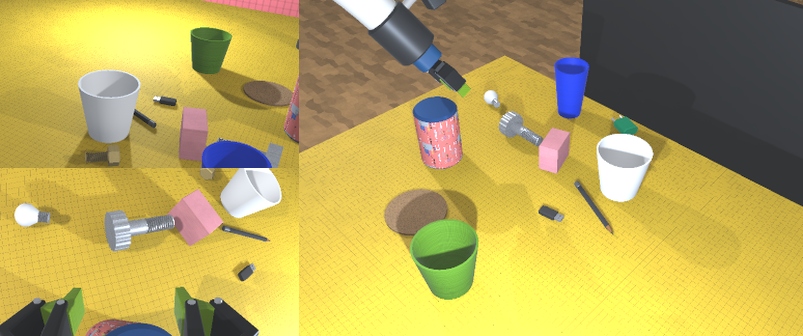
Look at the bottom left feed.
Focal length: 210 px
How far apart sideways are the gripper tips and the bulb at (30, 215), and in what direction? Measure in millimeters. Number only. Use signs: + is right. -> -123
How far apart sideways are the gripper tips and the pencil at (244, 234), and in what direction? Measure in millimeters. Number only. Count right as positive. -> 191
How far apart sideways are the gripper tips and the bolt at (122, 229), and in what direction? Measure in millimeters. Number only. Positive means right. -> -13
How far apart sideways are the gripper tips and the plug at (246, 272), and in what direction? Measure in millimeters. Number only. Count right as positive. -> 181
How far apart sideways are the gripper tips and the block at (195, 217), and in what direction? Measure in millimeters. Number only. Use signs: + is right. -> 79
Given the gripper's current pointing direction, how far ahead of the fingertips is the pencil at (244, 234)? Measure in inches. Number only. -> 8.6
